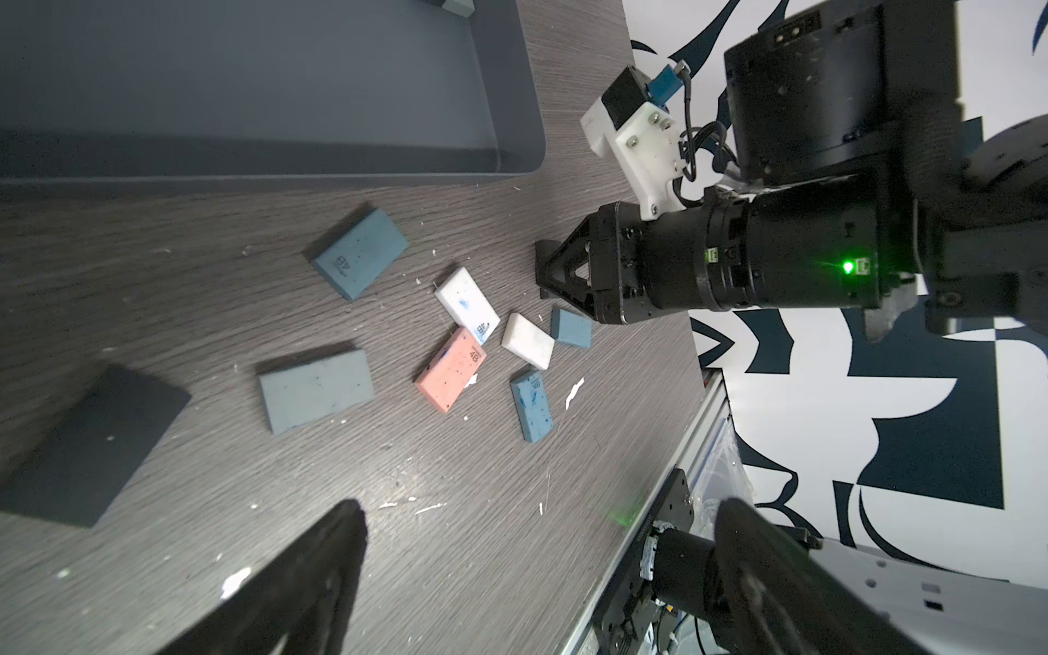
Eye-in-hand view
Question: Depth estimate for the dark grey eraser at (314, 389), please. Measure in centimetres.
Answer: Its depth is about 16.9 cm.

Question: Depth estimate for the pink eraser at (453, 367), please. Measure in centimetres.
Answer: Its depth is about 22.6 cm.

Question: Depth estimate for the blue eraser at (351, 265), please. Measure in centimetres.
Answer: Its depth is about 18.6 cm.

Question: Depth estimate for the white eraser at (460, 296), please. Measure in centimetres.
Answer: Its depth is about 23.6 cm.

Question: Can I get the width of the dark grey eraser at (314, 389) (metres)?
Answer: 0.025 m wide.

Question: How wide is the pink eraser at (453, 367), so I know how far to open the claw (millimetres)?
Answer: About 25 mm.

